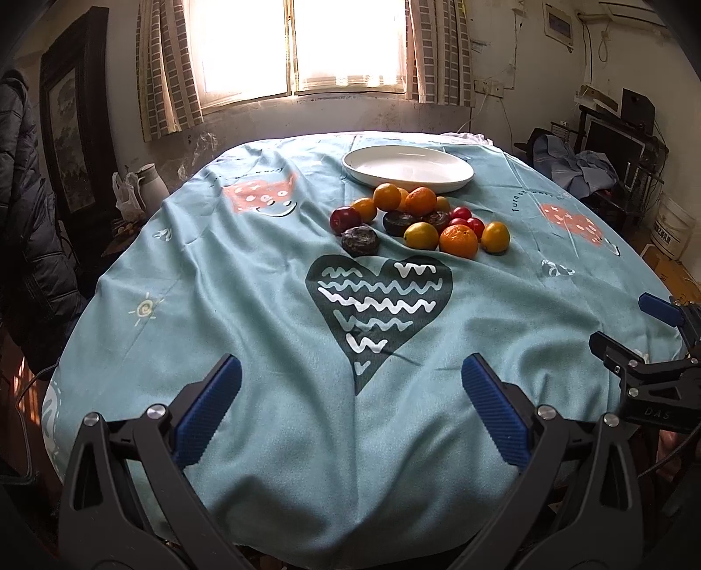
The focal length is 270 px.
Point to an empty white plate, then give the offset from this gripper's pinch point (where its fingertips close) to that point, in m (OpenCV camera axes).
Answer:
(407, 169), offset (0.116, -0.258, 0.384)

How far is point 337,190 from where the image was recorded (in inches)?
17.28

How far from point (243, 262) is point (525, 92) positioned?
1689 millimetres

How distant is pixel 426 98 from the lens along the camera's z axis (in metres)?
0.914

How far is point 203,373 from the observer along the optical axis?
18.5cm

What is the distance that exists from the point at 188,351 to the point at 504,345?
0.271 metres

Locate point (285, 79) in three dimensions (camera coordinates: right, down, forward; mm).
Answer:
(-296, -903, 956)

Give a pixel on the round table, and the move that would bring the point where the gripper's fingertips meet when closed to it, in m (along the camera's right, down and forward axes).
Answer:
(219, 285), offset (-0.139, -0.027, 0.132)

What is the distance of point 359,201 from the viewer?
350 millimetres

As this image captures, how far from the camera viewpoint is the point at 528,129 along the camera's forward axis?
113.8 cm

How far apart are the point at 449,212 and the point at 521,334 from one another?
22.8 centimetres

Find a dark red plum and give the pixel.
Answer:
(343,219)

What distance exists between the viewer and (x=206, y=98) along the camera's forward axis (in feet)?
3.295

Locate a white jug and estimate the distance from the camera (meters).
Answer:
(151, 187), 0.807 meters

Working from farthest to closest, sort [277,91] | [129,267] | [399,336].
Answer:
1. [277,91]
2. [129,267]
3. [399,336]

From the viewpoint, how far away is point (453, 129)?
1.192 meters

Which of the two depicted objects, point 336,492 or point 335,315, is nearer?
point 336,492

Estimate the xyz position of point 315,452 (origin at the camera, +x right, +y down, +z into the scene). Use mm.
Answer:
(-21, 103, 135)

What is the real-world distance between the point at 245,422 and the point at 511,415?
0.515 feet

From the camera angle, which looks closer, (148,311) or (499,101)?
(148,311)

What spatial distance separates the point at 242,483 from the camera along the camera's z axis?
11.2 cm
